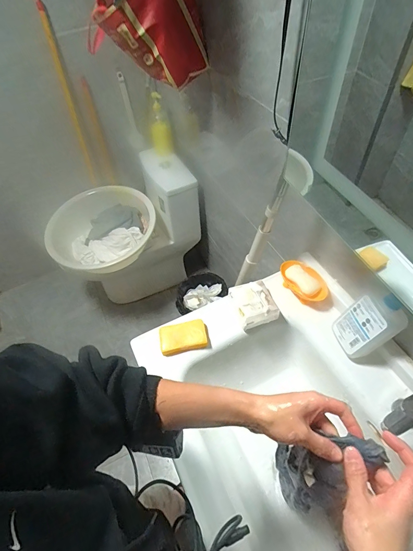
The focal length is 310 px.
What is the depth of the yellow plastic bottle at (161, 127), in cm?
143.4
